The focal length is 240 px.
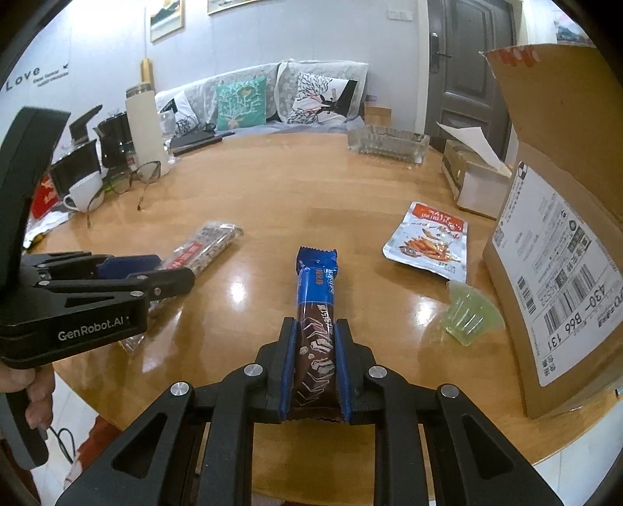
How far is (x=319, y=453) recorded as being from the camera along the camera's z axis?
0.081 m

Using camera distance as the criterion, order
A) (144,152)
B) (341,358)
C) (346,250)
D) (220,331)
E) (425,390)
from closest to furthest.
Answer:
(425,390)
(341,358)
(220,331)
(346,250)
(144,152)

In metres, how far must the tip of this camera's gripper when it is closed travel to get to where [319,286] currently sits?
0.025

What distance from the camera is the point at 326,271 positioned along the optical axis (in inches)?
5.55

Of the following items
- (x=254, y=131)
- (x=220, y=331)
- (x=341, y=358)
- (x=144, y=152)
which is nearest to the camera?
(x=341, y=358)

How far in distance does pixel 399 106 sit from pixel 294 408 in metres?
1.837

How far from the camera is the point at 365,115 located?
0.867 m

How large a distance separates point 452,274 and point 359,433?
12.5 cm

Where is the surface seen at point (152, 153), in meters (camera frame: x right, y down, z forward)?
(-0.308, -0.217, 0.355)

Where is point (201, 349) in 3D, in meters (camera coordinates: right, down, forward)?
(-0.062, 0.049, 0.121)

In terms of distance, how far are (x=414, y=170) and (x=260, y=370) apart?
374 mm

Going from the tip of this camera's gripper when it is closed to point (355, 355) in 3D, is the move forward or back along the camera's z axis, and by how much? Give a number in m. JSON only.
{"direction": "back", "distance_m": 0.039}

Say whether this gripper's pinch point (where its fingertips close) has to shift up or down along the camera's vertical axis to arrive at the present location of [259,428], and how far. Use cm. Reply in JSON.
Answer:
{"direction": "down", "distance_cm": 3.9}

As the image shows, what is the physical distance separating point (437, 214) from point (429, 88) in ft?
6.222

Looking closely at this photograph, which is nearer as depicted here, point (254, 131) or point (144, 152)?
point (144, 152)

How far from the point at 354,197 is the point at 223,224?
0.144 metres

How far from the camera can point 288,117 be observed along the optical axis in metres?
1.363

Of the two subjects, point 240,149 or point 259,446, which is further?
point 240,149

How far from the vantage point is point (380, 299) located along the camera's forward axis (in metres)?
0.146

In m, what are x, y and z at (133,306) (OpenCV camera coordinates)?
(-0.074, 0.018, 0.079)

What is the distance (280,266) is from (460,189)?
0.220m

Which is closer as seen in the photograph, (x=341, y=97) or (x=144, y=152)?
(x=144, y=152)

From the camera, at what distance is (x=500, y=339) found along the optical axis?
0.113m

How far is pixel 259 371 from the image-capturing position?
0.253 ft

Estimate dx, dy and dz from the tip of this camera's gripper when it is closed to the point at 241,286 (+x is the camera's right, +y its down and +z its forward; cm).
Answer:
(-4.8, -2.2, 2.9)

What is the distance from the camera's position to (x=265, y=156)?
15.91 inches

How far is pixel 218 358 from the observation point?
0.117m
